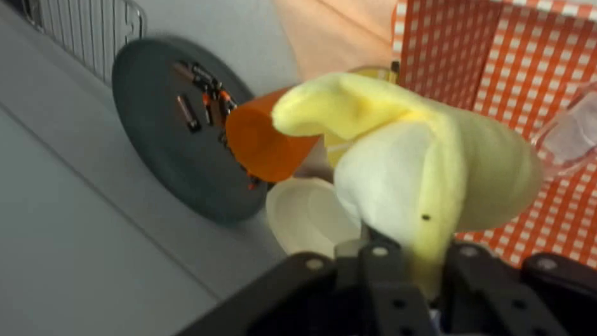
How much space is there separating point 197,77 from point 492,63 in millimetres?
295

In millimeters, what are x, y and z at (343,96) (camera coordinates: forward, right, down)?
(174, 17, -26)

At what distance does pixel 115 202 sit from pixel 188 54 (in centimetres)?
24.3

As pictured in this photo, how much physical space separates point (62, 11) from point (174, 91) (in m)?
0.196

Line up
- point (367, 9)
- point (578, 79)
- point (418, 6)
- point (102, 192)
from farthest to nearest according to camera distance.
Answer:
point (102, 192), point (367, 9), point (578, 79), point (418, 6)

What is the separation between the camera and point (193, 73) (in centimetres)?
48.9

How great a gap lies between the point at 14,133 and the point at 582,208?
2.076ft

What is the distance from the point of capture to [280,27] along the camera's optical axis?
40.5cm

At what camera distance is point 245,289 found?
0.110 metres

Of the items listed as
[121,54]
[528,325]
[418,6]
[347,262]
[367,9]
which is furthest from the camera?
[121,54]

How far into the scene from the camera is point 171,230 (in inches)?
23.58

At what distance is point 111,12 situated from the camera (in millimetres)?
532

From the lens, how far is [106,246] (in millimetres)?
566

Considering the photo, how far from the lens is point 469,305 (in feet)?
0.355

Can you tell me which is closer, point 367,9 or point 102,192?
point 367,9

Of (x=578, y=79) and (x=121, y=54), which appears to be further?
(x=121, y=54)

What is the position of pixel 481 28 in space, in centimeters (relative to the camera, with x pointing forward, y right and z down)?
(29.5, 11.7, -8.9)

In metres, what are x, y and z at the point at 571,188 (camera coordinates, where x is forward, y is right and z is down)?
(0.328, 0.195, 0.015)

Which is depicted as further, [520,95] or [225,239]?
[225,239]

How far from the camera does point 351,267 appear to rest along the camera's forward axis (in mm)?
128

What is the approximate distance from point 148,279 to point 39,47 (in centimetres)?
36.9

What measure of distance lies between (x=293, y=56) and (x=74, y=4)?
12.61 inches

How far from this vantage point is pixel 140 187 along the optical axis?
0.615 metres
